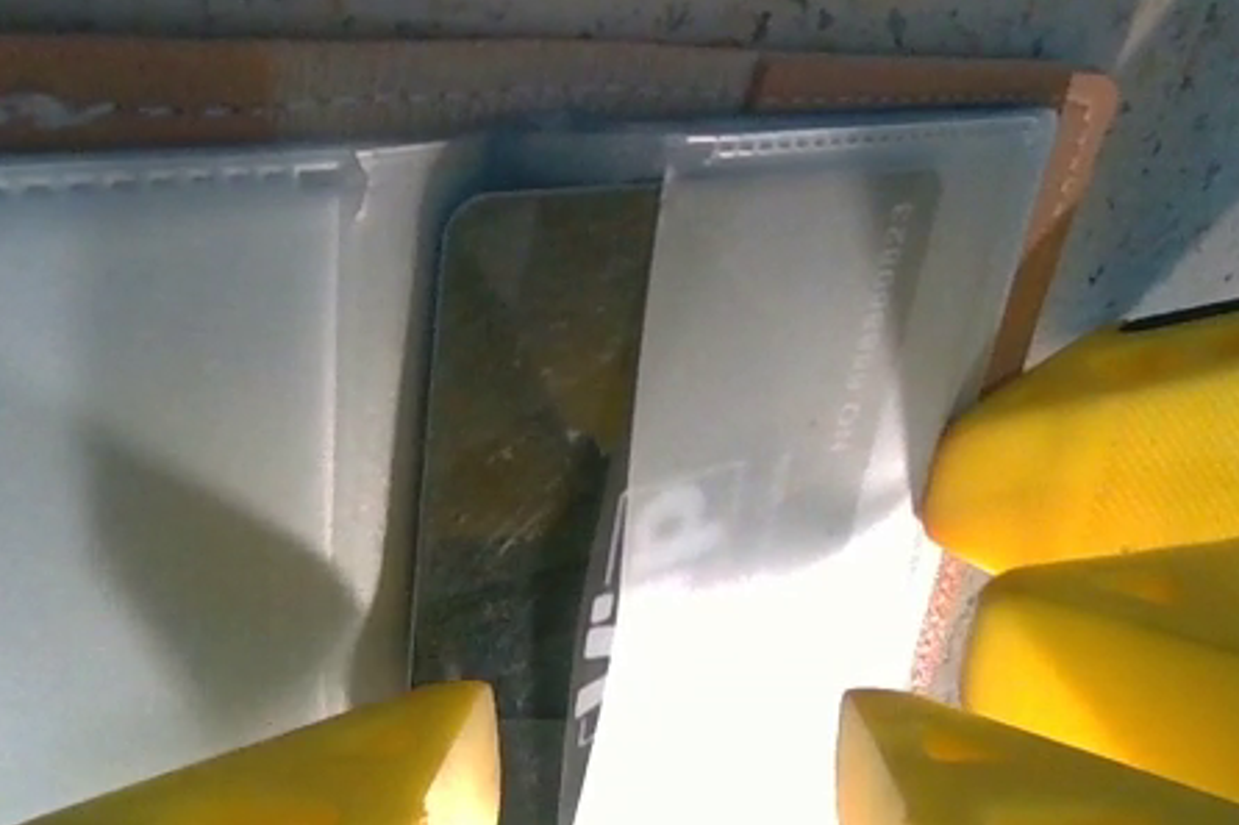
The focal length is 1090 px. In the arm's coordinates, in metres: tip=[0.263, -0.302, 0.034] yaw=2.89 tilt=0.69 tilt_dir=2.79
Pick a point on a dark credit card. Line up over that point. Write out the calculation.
Dark credit card: pixel (518, 487)
Going straight down, the gripper lands at: (553, 630)
Offset right in the image ≈ -0.003 m
Offset up in the image ≈ 0.018 m
Image right, in the arm's axes = (cos(yaw), sin(yaw)) = (cos(2.89), sin(2.89)) = (-0.969, 0.249)
Image up, in the arm's axes = (-sin(yaw), cos(yaw)) = (-0.249, -0.969)
Move = offset right × image right + offset up × image up = -0.003 × (-0.969, 0.249) + 0.018 × (-0.249, -0.969) = (-0.002, -0.018) m
Goal = tip + move = (0.263, -0.302) + (-0.002, -0.018) = (0.261, -0.320) m
Length of the move = √((-0.002)² + (-0.018)²) = 0.018 m
Already lined up (within 0.02 m)? 0.018 < 0.02, so yes
